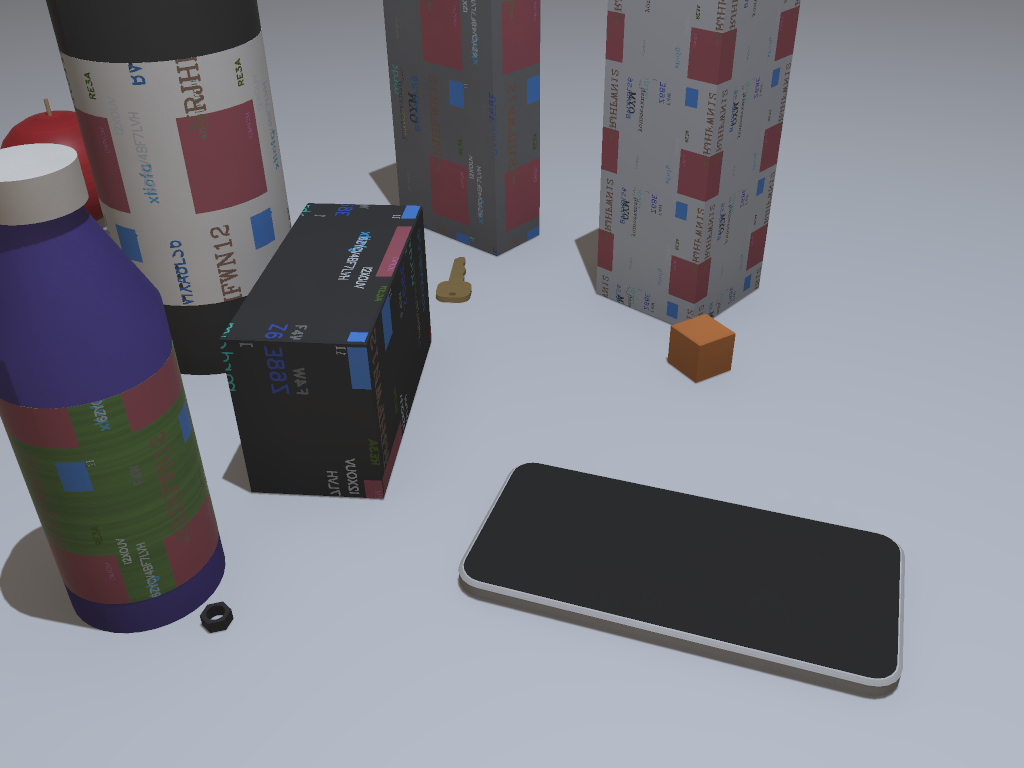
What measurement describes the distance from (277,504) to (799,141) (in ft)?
1.733

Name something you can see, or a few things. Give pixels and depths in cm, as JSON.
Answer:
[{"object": "bottle", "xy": [98, 406], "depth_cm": 29.8}, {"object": "phone", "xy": [696, 575], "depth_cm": 35.8}]

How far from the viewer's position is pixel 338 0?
1167mm

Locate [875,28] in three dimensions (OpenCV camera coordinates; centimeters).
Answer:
(38.4, -37.6, 102.8)

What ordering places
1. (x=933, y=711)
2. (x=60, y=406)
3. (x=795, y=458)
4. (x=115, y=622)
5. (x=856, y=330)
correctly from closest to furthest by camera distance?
(x=60, y=406), (x=933, y=711), (x=115, y=622), (x=795, y=458), (x=856, y=330)

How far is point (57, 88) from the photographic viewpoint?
0.891 metres

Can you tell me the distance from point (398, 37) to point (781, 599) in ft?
1.289

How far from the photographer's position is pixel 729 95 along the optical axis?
0.455 m

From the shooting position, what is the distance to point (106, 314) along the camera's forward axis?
291mm

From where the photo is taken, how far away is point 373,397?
1.250ft

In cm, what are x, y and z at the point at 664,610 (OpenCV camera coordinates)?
(5.4, 8.0, 34.5)

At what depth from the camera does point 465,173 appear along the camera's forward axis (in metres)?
0.582

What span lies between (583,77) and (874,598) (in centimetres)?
66.0

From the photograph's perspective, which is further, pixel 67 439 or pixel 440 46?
pixel 440 46

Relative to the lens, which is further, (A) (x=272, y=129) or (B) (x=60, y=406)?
(A) (x=272, y=129)

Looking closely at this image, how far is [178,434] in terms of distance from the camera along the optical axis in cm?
32.8

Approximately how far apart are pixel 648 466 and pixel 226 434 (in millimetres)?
193

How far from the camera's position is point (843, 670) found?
322 millimetres
